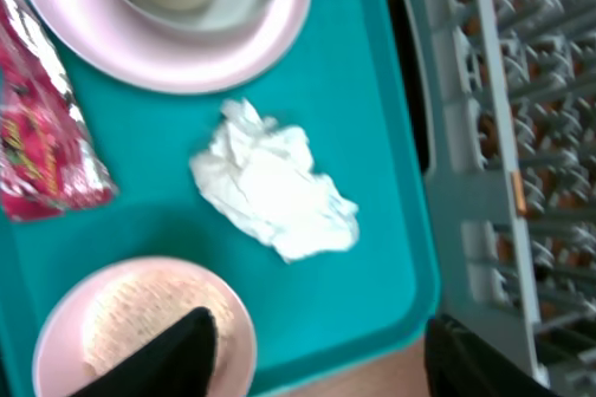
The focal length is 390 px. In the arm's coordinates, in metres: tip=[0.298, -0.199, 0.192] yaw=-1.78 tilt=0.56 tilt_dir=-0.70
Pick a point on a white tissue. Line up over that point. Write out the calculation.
White tissue: pixel (283, 203)
Spot straight below the gripper: (244, 246)
Gap right in the picture ~ 0.021 m
Gap up in the picture ~ 0.032 m
Picture right, in the arm's axes = (cos(yaw), sin(yaw)) = (cos(-1.78), sin(-1.78)) = (-0.208, -0.978)
Picture up, in the arm's axes = (-sin(yaw), cos(yaw)) = (0.978, -0.208)
Move = gap right * picture right + gap up * picture up = 0.021 * (-0.208, -0.978) + 0.032 * (0.978, -0.208) = (0.027, -0.027) m
Goal = tip + move = (0.298, -0.199) + (0.027, -0.027) = (0.325, -0.226) m
Distance to move = sqrt(0.027**2 + (-0.027)**2) = 0.038 m
Lined up to begin with (within 0.02 m)? 0.038 >= 0.02, so no
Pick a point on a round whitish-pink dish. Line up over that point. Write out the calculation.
Round whitish-pink dish: pixel (160, 62)
Spot straight below the gripper: (244, 246)
Gap right in the picture ~ -0.061 m
Gap up in the picture ~ 0.128 m
Picture right, in the arm's axes = (cos(yaw), sin(yaw)) = (cos(-1.78), sin(-1.78)) = (-0.208, -0.978)
Picture up, in the arm's axes = (-sin(yaw), cos(yaw)) = (0.978, -0.208)
Move = gap right * picture right + gap up * picture up = -0.061 * (-0.208, -0.978) + 0.128 * (0.978, -0.208) = (0.138, 0.033) m
Goal = tip + move = (0.298, -0.199) + (0.138, 0.033) = (0.436, -0.166) m
Distance to move = sqrt(0.138**2 + 0.033**2) = 0.142 m
Lined up to begin with (within 0.02 m)? 0.142 >= 0.02, so no
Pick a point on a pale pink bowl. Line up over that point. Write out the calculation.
Pale pink bowl: pixel (63, 376)
Spot straight below the gripper: (244, 246)
Gap right in the picture ~ -0.107 m
Gap up in the picture ~ -0.072 m
Picture right, in the arm's axes = (cos(yaw), sin(yaw)) = (cos(-1.78), sin(-1.78)) = (-0.208, -0.978)
Picture up, in the arm's axes = (-sin(yaw), cos(yaw)) = (0.978, -0.208)
Move = gap right * picture right + gap up * picture up = -0.107 * (-0.208, -0.978) + (-0.072) * (0.978, -0.208) = (-0.048, 0.120) m
Goal = tip + move = (0.298, -0.199) + (-0.048, 0.120) = (0.250, -0.079) m
Distance to move = sqrt((-0.048)**2 + 0.120**2) = 0.129 m
Lined up to begin with (within 0.02 m)? 0.129 >= 0.02, so no
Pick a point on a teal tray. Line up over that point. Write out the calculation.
Teal tray: pixel (341, 307)
Spot straight below the gripper: (244, 246)
Gap right in the picture ~ 0.077 m
Gap up in the picture ~ -0.050 m
Picture right, in the arm's axes = (cos(yaw), sin(yaw)) = (cos(-1.78), sin(-1.78)) = (-0.208, -0.978)
Picture up, in the arm's axes = (-sin(yaw), cos(yaw)) = (0.978, -0.208)
Move = gap right * picture right + gap up * picture up = 0.077 * (-0.208, -0.978) + (-0.050) * (0.978, -0.208) = (-0.065, -0.065) m
Goal = tip + move = (0.298, -0.199) + (-0.065, -0.065) = (0.233, -0.264) m
Distance to move = sqrt((-0.065)**2 + (-0.065)**2) = 0.092 m
Lined up to begin with (within 0.02 m)? 0.092 >= 0.02, so no
